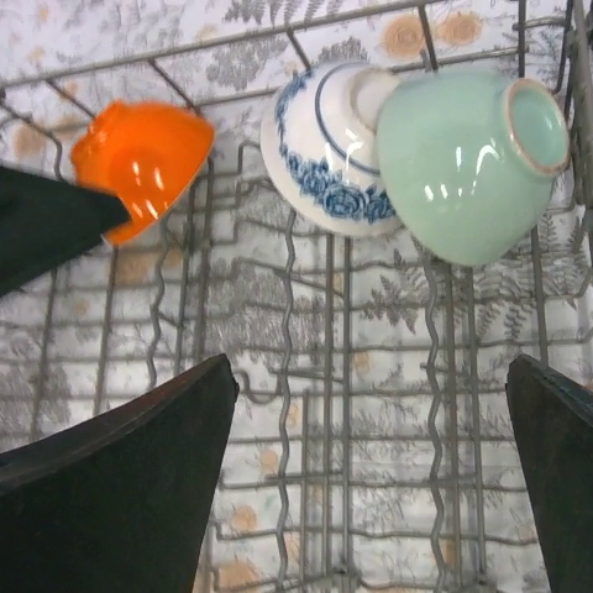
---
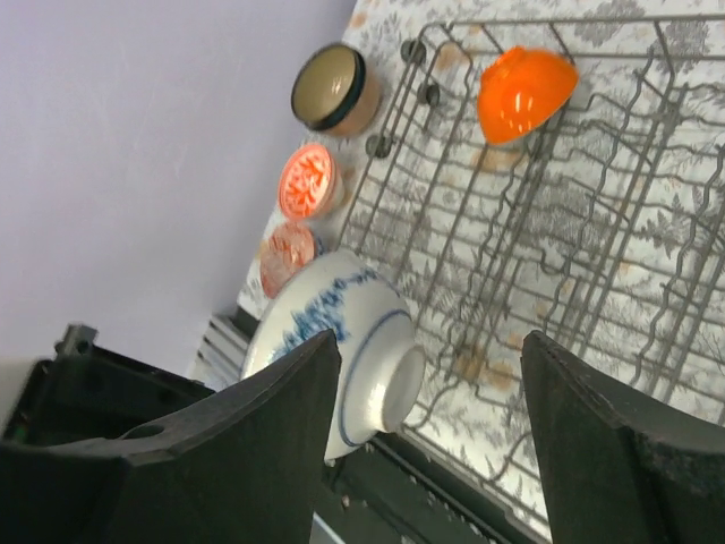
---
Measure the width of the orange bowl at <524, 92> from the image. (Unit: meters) 0.104 metres
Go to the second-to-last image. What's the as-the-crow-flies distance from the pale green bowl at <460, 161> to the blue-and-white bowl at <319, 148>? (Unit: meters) 0.082 metres
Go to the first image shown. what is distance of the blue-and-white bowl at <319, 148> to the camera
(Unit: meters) 0.302 metres
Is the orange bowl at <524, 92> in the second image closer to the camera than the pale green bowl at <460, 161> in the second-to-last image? no
